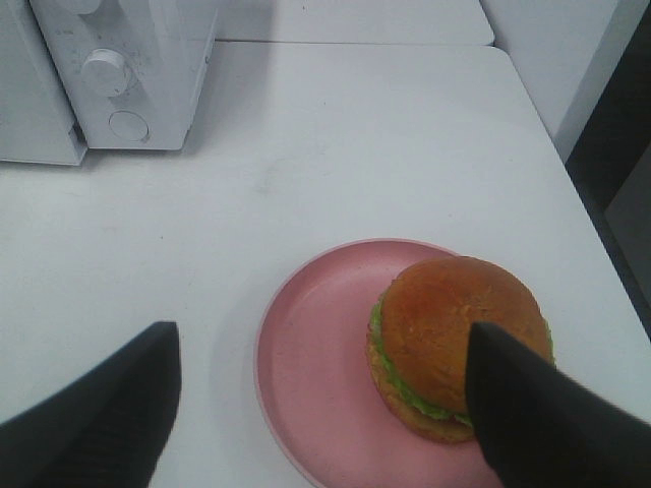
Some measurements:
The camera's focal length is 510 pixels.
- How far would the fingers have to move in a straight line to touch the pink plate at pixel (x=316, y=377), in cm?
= 26
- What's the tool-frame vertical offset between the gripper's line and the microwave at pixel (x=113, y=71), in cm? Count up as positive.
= 4
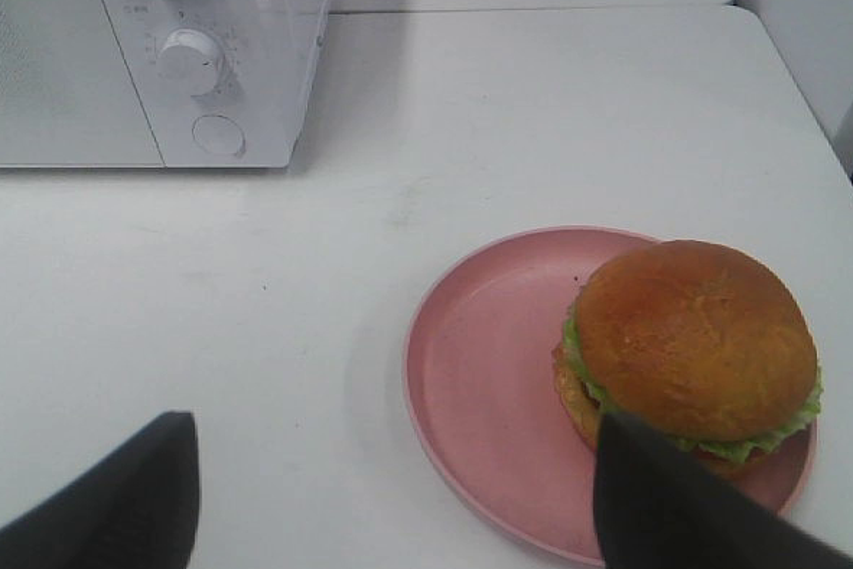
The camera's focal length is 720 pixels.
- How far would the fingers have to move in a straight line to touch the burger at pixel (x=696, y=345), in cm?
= 23
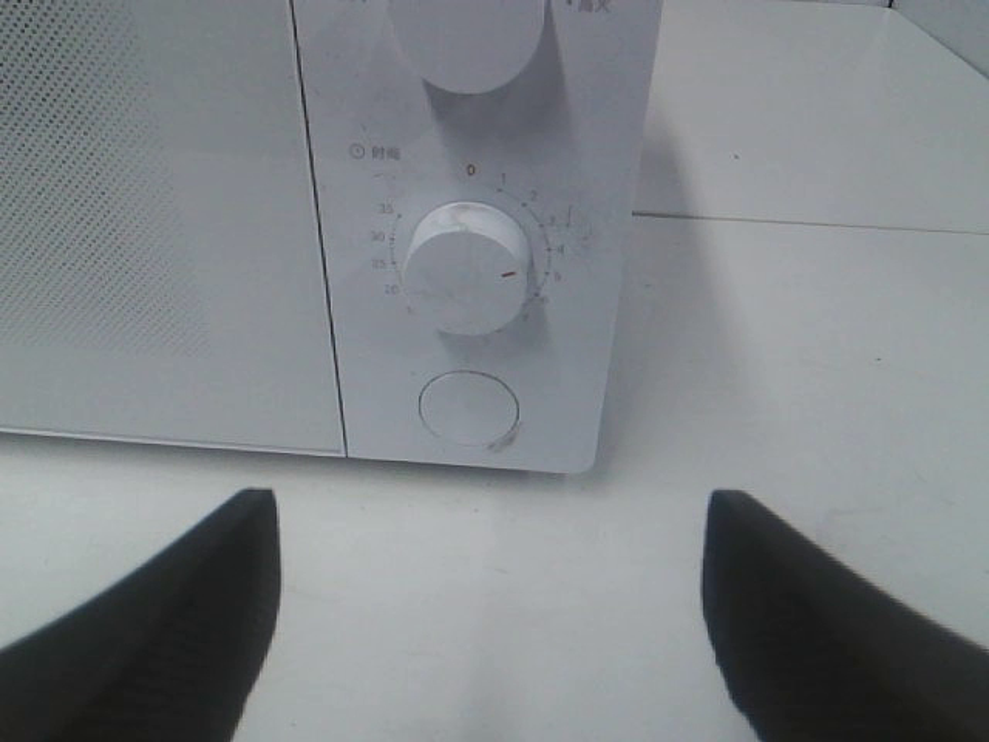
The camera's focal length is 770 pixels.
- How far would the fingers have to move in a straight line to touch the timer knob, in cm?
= 11
